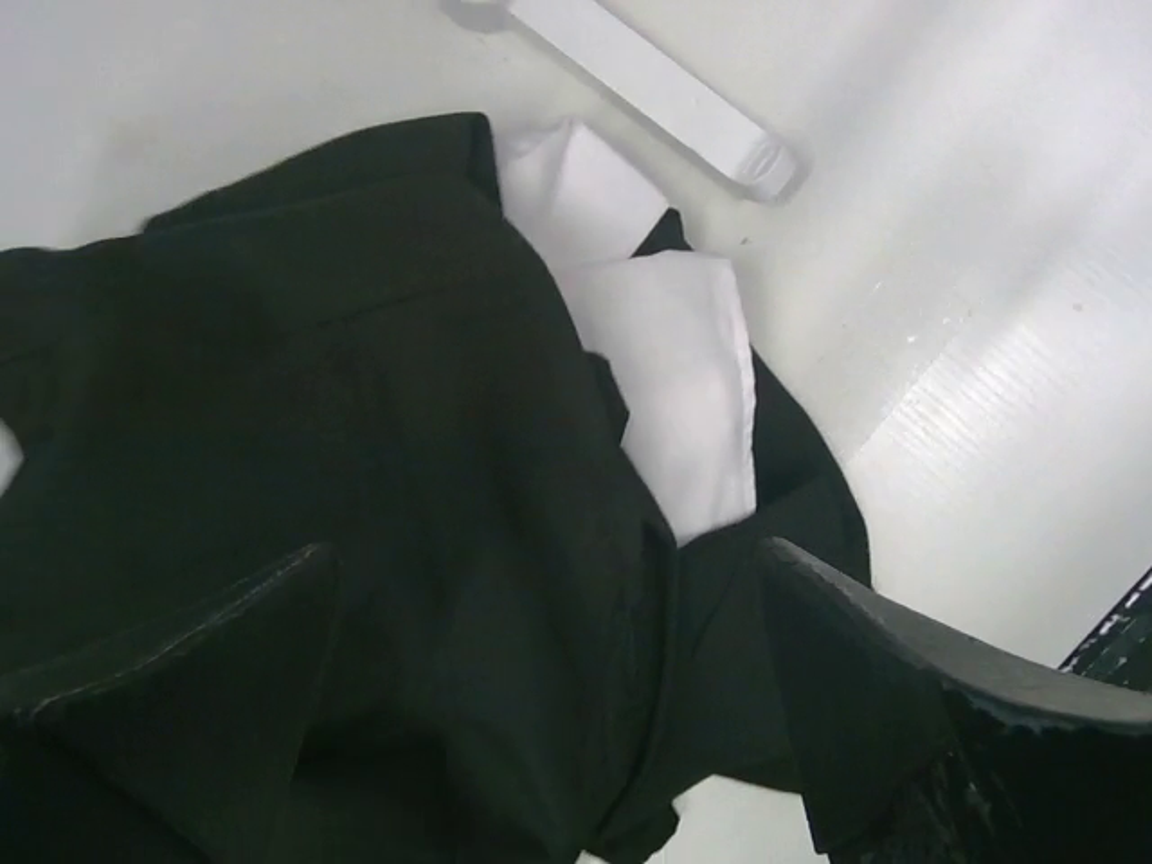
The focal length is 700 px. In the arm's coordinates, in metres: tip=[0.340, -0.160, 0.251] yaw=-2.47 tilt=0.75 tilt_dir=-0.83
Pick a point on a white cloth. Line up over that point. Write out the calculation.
White cloth: pixel (661, 315)
Going straight down, the gripper lands at: (580, 475)
Gap right in the picture ≈ 0.034 m
Gap up in the picture ≈ 0.066 m
Picture right, in the arm's axes = (cos(yaw), sin(yaw)) = (cos(-2.47), sin(-2.47)) = (-0.783, -0.622)
Picture up, in the arm's axes = (-sin(yaw), cos(yaw)) = (0.622, -0.783)
Move = gap right * picture right + gap up * picture up = 0.034 * (-0.783, -0.622) + 0.066 * (0.622, -0.783) = (0.014, -0.073) m
Target = tip + move = (0.340, -0.160) + (0.014, -0.073) = (0.354, -0.233) m
Distance to move = sqrt(0.014^2 + (-0.073)^2) = 0.074 m
Lined up before the move (within 0.02 m)? 0.074 >= 0.02, so no
